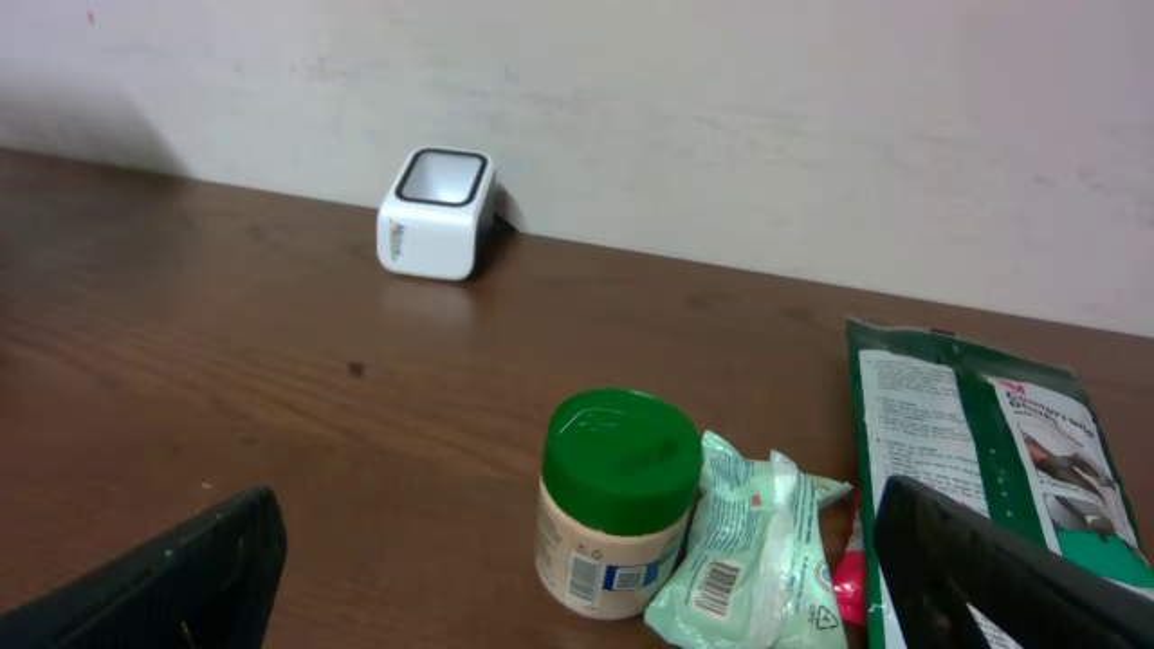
[request] Teleop here, how wide is the green lid at [622, 444] so I can set the jaws, in cm? A rough figure will do.
[reply] 6cm
[request] What's the depth to the crinkled pale-green packet at [747, 594], in cm? A rough figure will do.
[reply] 25cm
[request] depth from camera for the green lid at [622, 444]
Use cm. A rough figure will do.
[reply] 24cm
[request] please estimate depth for the small white cube scanner at [435, 217]
Use cm. A rough figure will do.
[reply] 50cm
